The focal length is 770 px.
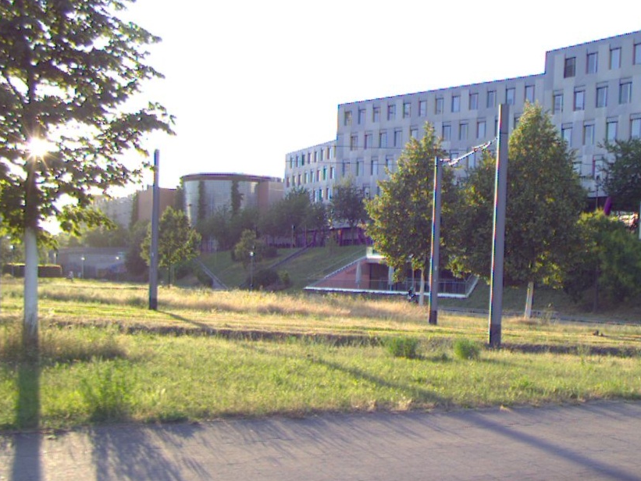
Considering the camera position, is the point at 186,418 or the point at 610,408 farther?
the point at 610,408

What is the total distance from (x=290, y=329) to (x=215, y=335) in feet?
9.04

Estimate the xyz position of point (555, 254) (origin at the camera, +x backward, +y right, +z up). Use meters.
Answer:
(-36.42, 11.30, -0.62)

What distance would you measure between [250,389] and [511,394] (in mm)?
3437

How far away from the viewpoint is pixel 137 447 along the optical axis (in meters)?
6.45

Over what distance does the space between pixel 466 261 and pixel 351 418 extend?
100 ft

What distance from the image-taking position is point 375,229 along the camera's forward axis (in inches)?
1658

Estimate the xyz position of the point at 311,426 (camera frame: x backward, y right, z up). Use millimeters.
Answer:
(-7571, -83, -1792)

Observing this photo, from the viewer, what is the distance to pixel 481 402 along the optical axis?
30.7 ft

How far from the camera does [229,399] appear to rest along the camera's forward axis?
853 cm

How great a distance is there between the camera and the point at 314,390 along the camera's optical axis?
9530 millimetres

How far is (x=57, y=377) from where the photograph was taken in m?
9.90

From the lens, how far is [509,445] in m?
7.12

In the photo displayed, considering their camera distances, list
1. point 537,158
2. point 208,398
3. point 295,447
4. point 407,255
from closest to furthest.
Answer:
point 295,447 < point 208,398 < point 537,158 < point 407,255

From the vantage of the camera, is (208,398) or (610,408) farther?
(610,408)

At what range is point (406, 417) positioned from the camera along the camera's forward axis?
8.39 meters

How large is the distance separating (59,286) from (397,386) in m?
34.3

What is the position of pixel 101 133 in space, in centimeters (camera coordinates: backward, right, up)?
(-1340, -367, 170)

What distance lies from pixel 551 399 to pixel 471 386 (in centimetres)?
117

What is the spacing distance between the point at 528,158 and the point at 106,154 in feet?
91.8

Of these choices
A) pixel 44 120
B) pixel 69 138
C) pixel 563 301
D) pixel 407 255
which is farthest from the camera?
pixel 563 301

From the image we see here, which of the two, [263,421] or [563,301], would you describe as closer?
[263,421]

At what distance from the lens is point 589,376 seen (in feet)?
39.7
